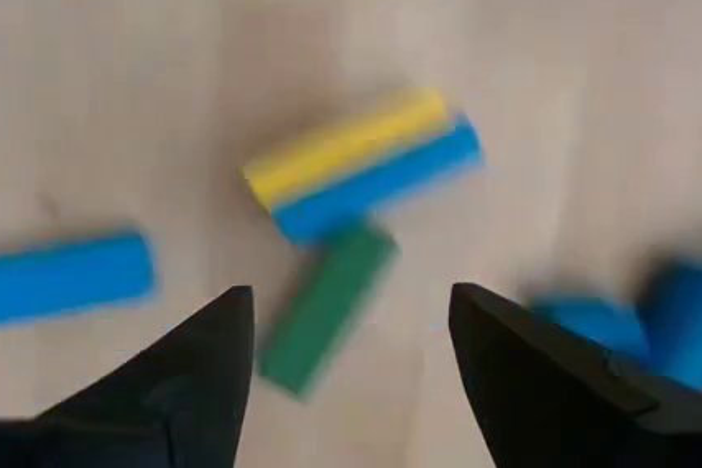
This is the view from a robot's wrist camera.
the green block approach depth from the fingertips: 8 centimetres
